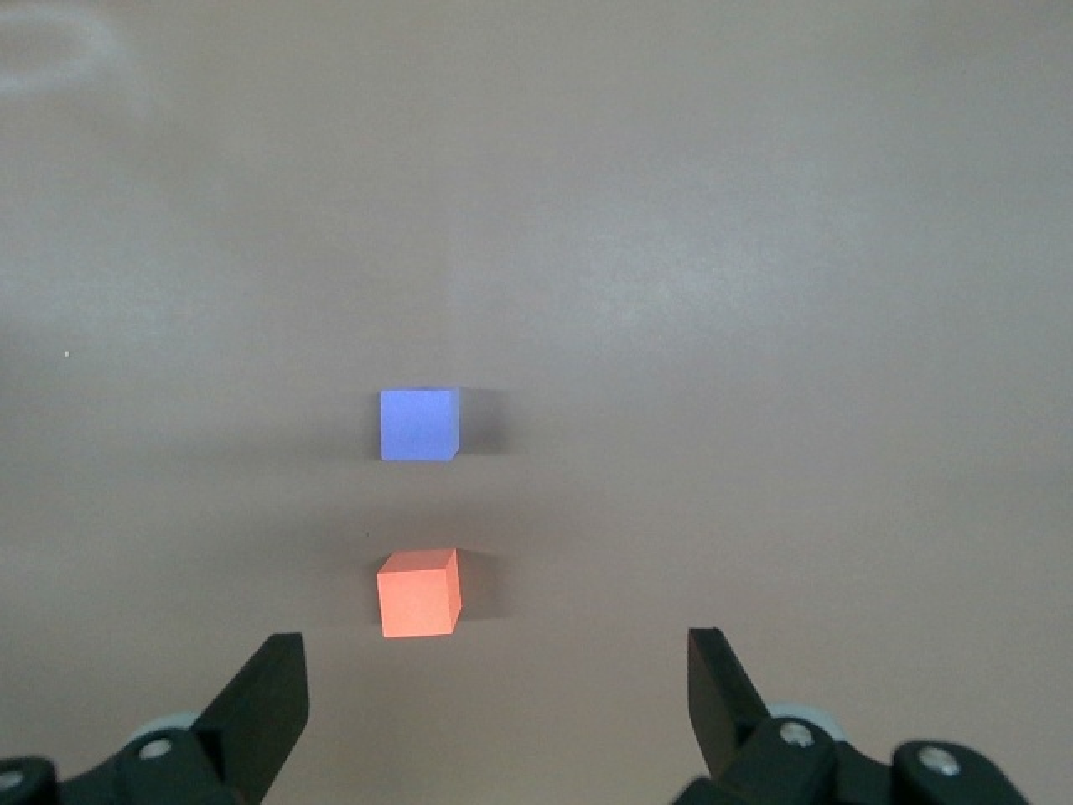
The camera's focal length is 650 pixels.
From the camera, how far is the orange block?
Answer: 57.1 centimeters
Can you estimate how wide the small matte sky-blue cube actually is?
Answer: 6.7 centimeters
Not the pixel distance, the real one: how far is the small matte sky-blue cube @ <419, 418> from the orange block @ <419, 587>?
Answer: 15.1 centimeters
